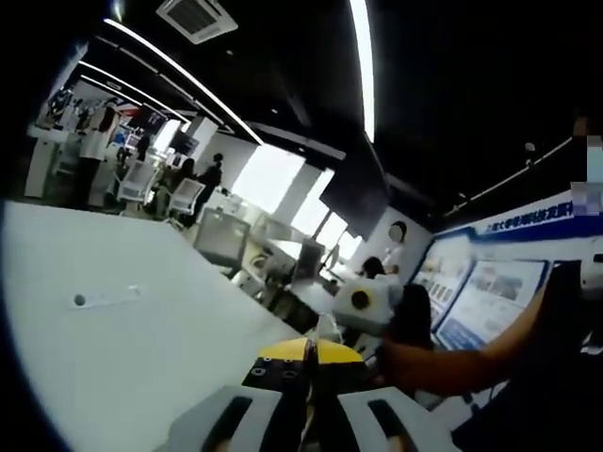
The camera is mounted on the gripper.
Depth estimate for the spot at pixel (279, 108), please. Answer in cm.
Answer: It's roughly 327.4 centimetres from the lens.
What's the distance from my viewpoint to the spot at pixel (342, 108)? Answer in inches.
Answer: That's 100.4 inches.
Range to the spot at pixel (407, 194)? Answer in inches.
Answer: It's about 146.2 inches away.
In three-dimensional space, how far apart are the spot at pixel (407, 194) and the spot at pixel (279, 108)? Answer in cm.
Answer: Close to 315.8 centimetres.
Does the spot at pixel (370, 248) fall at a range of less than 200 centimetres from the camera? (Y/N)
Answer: N
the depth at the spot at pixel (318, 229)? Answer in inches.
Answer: Estimated at 39.6 inches.
